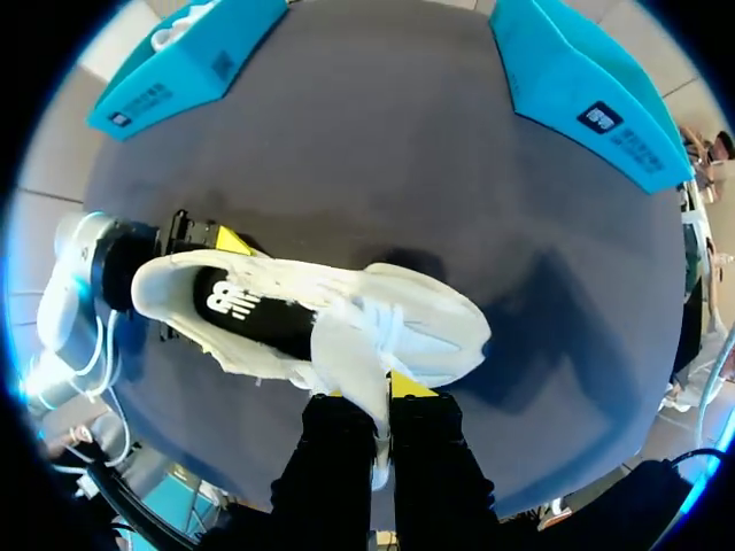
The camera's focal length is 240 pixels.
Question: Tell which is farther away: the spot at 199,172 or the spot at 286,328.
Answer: the spot at 199,172

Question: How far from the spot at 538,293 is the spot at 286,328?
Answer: 256 mm

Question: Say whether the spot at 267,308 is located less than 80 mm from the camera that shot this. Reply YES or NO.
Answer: NO

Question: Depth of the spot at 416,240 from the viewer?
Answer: 225 mm

